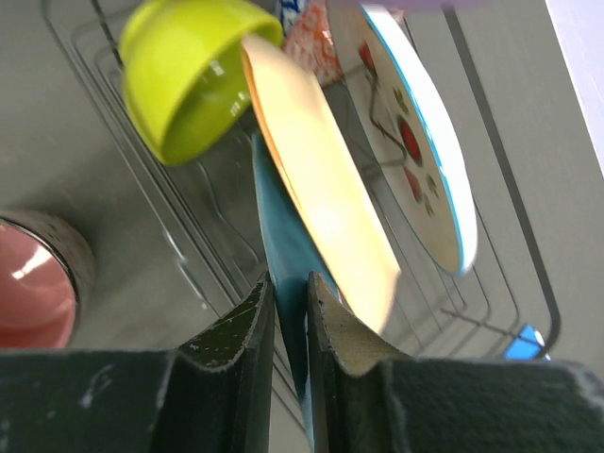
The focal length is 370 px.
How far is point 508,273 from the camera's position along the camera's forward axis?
1.593 ft

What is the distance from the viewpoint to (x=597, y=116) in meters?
0.538

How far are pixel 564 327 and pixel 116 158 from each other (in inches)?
25.03

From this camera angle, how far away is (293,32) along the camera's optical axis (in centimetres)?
23.3

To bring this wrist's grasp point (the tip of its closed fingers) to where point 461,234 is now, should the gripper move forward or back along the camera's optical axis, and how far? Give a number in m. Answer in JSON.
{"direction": "forward", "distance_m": 0.040}

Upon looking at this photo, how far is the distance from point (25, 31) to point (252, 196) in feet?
0.640

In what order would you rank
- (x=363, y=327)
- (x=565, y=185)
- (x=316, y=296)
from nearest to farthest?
(x=363, y=327) < (x=316, y=296) < (x=565, y=185)

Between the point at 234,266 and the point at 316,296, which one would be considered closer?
the point at 316,296

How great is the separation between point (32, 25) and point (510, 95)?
50.1cm

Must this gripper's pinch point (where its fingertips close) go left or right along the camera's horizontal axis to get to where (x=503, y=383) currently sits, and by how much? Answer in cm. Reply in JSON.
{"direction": "right", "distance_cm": 2.2}

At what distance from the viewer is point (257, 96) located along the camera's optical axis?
0.543 feet

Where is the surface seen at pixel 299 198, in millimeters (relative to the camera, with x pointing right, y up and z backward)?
(-1, 13, -157)

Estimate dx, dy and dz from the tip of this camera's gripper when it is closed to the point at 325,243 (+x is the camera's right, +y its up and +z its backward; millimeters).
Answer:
(14, 14, -10)

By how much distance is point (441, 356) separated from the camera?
0.440m

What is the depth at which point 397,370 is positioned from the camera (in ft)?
0.110

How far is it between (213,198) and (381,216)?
0.177 metres

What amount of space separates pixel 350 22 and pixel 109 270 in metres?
0.247

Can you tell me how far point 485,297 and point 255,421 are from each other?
1.549 feet

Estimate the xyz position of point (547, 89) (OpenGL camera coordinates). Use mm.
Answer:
(338, 193, -502)

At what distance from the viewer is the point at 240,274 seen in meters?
0.325

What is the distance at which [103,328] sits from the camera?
281 millimetres

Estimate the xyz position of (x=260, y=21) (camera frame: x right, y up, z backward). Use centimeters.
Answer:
(-2.2, 11.0, -19.3)

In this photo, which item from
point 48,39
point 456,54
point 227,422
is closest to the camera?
point 227,422

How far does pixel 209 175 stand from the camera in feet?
1.012

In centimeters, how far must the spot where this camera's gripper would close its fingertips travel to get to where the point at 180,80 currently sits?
11.0

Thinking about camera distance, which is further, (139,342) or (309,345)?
(139,342)

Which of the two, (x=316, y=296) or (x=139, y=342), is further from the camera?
(x=139, y=342)
